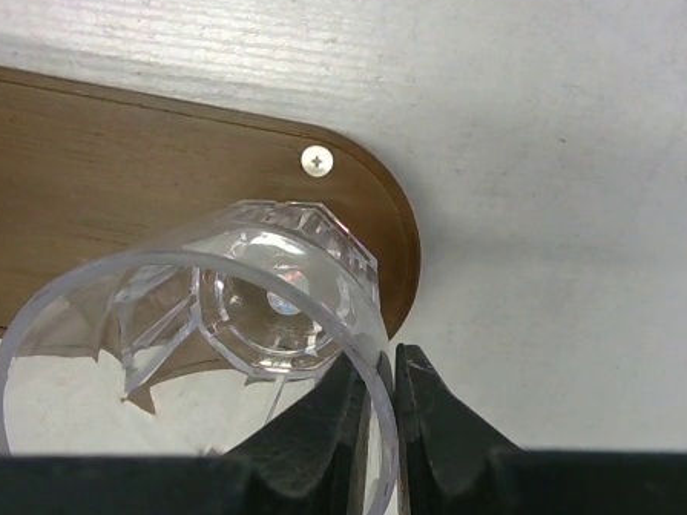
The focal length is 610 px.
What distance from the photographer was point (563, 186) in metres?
0.24

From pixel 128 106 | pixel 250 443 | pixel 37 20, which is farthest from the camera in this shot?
pixel 37 20

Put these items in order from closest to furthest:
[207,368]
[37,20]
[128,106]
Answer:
[207,368], [128,106], [37,20]

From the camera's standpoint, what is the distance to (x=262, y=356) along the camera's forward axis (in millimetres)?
197

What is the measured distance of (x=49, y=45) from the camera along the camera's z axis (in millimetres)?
240

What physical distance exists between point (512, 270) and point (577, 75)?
0.08 metres

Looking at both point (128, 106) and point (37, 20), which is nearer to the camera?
point (128, 106)

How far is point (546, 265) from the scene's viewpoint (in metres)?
0.25

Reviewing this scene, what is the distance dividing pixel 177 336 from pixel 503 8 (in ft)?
0.55

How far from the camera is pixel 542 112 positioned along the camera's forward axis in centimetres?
23.5

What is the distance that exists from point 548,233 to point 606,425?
96 mm

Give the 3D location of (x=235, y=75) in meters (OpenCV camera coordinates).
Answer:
(-0.041, -0.070, 0.238)

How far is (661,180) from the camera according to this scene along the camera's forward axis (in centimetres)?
23.8

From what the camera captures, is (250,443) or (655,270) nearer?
(250,443)

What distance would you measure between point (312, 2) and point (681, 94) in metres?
0.15

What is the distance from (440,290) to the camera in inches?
9.99

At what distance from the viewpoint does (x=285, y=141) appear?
0.709 ft

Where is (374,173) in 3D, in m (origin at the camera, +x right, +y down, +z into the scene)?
(0.012, -0.030, 0.216)

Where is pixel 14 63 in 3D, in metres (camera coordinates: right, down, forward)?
(-0.125, -0.074, 0.242)

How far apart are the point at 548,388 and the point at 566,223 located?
0.07 m

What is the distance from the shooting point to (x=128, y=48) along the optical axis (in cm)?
23.8

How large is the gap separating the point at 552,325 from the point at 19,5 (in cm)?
24.5
